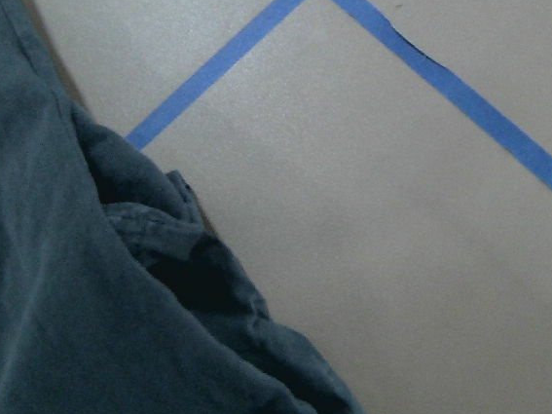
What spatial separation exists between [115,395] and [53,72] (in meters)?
0.135

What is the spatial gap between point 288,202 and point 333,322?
0.050m

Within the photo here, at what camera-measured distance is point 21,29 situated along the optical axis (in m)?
0.200

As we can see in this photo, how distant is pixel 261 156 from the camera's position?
189 millimetres

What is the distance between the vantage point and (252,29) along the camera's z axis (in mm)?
201

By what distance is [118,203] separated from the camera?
0.174m

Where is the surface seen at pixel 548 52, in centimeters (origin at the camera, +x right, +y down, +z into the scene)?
(10.9, -6.2, 17.6)

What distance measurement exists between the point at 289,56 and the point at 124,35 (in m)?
0.080

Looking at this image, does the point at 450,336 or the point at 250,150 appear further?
the point at 250,150

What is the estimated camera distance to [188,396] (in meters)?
0.159

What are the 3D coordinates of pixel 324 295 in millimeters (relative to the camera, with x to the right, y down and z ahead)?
(19, 34, 174)

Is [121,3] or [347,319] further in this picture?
[121,3]

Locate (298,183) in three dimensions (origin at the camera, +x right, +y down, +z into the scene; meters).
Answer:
(0.009, -0.010, 0.184)

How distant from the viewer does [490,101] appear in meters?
0.176

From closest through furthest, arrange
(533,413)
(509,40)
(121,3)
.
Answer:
1. (533,413)
2. (509,40)
3. (121,3)

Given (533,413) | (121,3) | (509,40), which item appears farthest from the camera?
(121,3)

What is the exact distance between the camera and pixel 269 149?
0.189m

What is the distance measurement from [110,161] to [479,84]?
0.493 feet

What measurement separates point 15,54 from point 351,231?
165mm

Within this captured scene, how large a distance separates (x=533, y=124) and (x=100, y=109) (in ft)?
0.602

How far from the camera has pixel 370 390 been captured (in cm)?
16.5

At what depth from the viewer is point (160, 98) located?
0.661 ft
